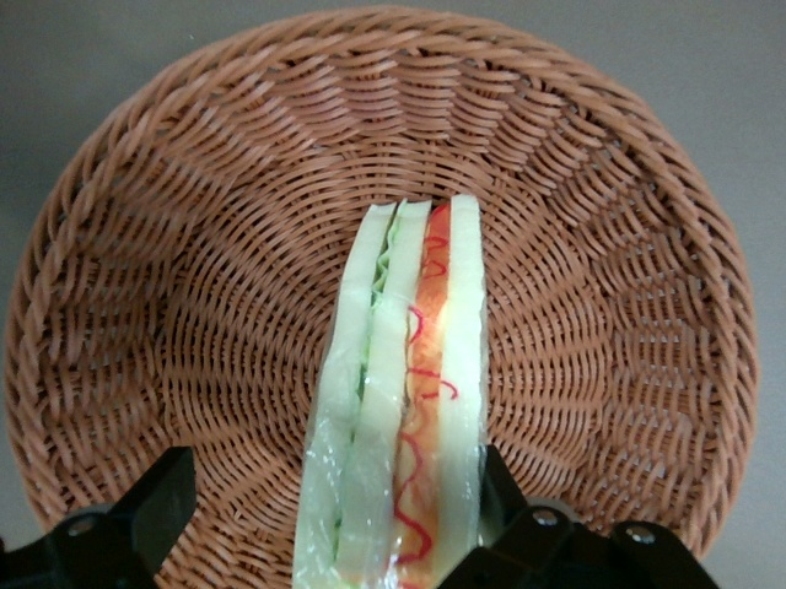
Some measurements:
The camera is 23.1 cm above the tabletop.
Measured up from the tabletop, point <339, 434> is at 8.6 cm.
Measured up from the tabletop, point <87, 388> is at 3.4 cm.
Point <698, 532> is 5.7 cm above the tabletop.
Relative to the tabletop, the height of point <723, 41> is 0.0 cm.
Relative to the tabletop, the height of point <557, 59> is 5.5 cm.
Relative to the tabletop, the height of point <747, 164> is 0.0 cm.
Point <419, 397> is 8.3 cm above the tabletop.
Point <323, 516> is 9.7 cm above the tabletop.
